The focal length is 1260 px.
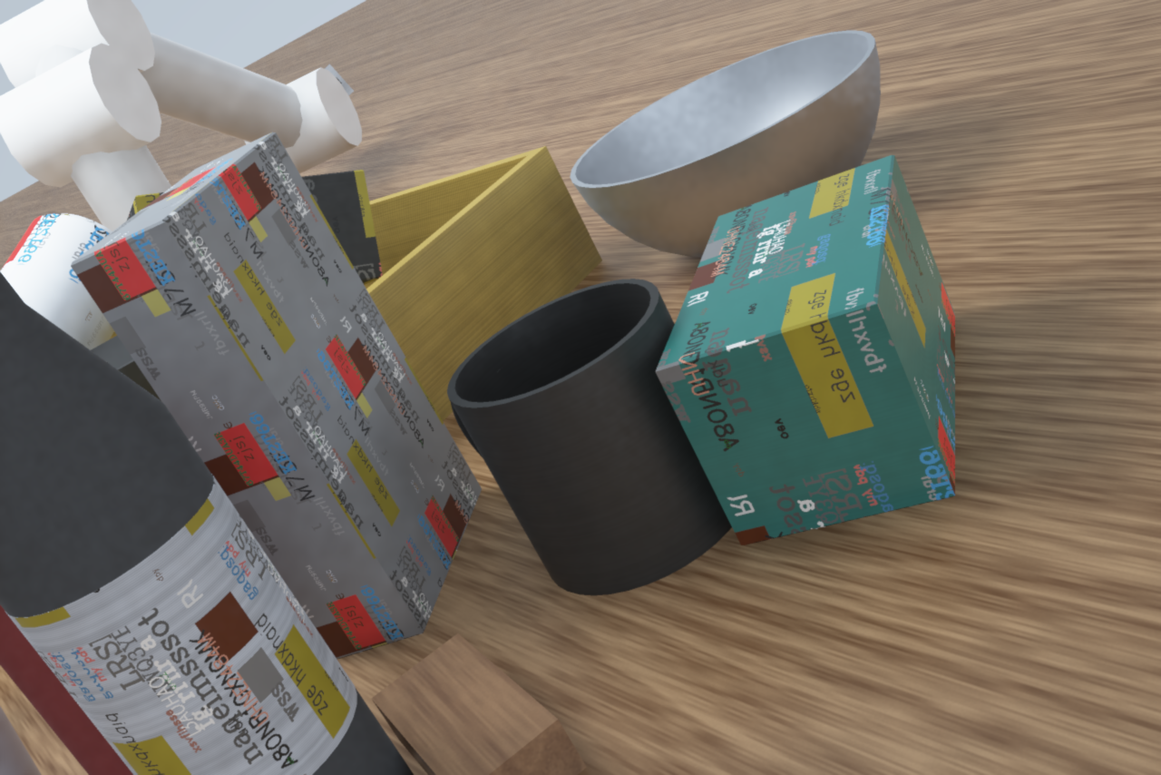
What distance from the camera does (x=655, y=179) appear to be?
1.917 ft

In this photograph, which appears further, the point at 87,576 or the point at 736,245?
the point at 736,245

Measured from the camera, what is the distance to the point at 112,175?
1.028m

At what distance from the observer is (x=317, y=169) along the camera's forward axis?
1.611 m

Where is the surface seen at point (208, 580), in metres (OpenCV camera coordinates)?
(-0.093, 0.048, 0.313)

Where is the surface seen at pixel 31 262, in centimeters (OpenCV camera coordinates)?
(-35.3, -8.0, 80.9)

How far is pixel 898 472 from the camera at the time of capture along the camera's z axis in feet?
1.244

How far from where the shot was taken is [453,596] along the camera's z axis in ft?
1.533

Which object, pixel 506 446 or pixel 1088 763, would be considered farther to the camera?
pixel 506 446

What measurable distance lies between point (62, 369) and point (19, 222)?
3.244 metres

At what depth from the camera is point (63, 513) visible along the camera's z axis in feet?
0.958

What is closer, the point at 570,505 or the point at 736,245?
the point at 570,505

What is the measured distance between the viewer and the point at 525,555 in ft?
1.539

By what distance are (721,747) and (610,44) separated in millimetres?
1178

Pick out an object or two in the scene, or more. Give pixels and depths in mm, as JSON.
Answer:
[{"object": "mug", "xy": [590, 439], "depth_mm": 393}, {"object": "bowl", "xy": [724, 120], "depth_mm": 720}]

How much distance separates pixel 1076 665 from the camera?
0.299 m

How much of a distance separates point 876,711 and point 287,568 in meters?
0.222

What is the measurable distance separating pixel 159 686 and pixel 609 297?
0.207 metres
